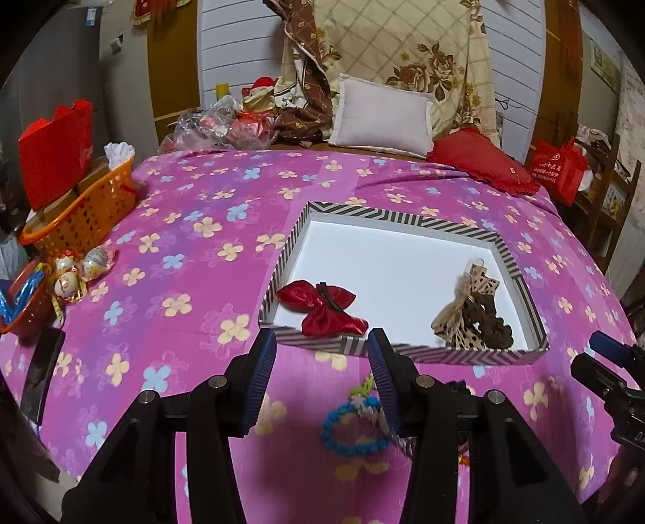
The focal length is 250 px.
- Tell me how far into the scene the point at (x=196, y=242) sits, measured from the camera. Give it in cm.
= 34.8
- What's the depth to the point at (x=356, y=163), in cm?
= 59.9
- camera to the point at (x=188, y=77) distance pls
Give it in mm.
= 814
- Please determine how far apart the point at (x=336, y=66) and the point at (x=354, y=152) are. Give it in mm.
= 433
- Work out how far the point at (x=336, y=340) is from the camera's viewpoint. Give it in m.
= 0.208
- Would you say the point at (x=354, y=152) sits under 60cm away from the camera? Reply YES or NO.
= NO
